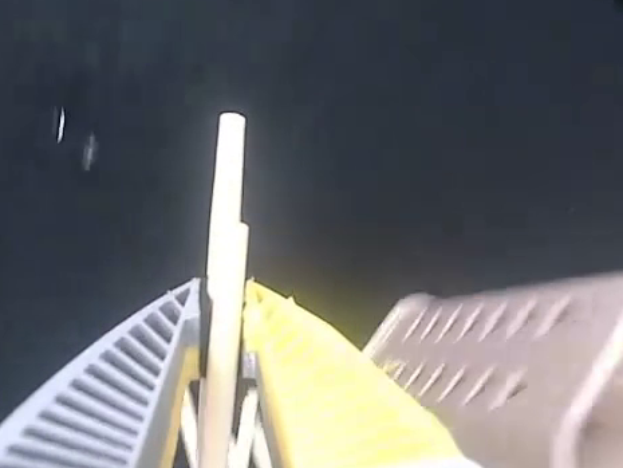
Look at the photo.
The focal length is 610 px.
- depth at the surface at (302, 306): 292 millimetres
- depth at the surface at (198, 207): 285 millimetres
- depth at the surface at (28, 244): 263 millimetres
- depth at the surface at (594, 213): 342 millimetres
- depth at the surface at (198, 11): 299 millimetres
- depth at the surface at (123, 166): 278 millimetres
